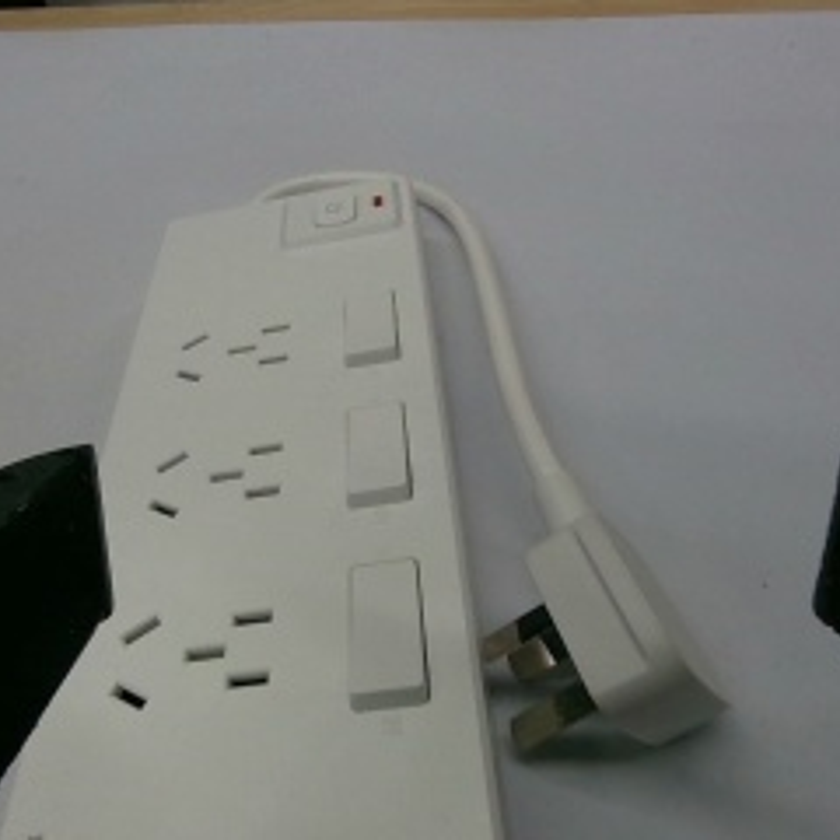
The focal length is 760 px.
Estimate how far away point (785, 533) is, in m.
0.17
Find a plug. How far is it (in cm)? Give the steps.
Position in the image: (607, 628)
Edges: (533, 547), (624, 728)
Apparent size = √((624 − 533)² + (728 − 547)²) = 203 px
True size ≈ 3.4 cm
Distance from the camera = focal length × true size / apparent size = 760 × 3.4 / 203 = 12.7 cm
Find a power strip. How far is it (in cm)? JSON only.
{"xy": [264, 712], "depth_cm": 13.6}
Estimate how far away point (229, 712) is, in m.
0.14
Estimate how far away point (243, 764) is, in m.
0.13
